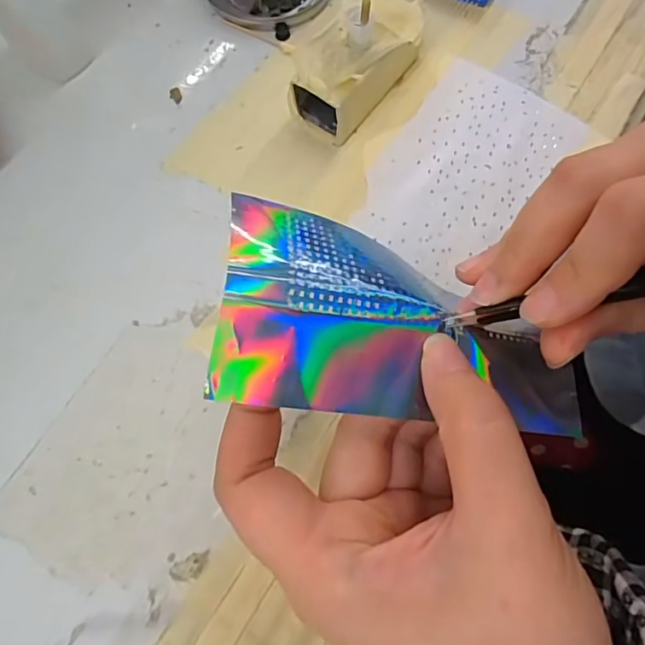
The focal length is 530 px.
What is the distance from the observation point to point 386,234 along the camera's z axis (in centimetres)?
25.4

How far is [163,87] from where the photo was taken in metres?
0.292

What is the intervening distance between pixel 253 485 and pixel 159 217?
0.507 ft

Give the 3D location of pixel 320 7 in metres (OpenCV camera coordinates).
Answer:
(-0.001, -0.191, 0.299)

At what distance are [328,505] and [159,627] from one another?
0.099 metres

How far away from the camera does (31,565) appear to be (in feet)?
0.752

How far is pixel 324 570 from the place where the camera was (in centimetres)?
14.7

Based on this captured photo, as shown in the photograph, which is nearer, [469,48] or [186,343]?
[186,343]

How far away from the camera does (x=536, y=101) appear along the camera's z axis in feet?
0.877

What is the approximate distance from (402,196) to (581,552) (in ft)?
0.545

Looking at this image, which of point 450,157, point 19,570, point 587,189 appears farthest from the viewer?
point 450,157

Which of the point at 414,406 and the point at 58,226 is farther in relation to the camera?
the point at 58,226

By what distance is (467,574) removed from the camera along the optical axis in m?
0.135

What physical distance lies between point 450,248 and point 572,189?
11.2 cm

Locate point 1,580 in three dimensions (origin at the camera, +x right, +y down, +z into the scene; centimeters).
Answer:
(-11.5, 9.2, 22.9)

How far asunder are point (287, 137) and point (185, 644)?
0.724ft

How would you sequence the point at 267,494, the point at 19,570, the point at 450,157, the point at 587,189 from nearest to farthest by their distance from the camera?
the point at 587,189, the point at 267,494, the point at 19,570, the point at 450,157

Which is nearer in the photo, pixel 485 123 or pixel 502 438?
pixel 502 438

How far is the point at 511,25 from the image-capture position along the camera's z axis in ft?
0.937

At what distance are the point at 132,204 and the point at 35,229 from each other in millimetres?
44

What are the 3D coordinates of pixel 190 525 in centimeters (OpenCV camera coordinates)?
(-4.9, 7.6, 22.8)

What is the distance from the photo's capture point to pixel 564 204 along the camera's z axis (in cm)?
13.8

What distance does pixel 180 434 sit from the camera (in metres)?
0.237
